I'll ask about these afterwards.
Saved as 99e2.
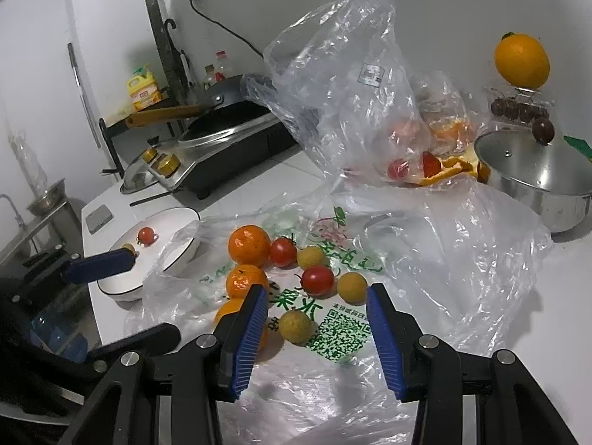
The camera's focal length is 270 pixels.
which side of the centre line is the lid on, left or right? right
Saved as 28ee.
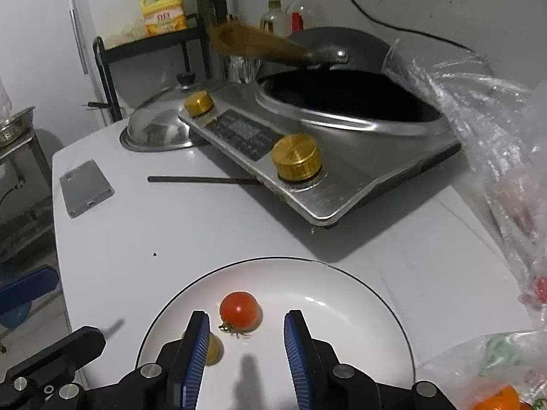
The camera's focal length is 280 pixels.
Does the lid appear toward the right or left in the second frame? left
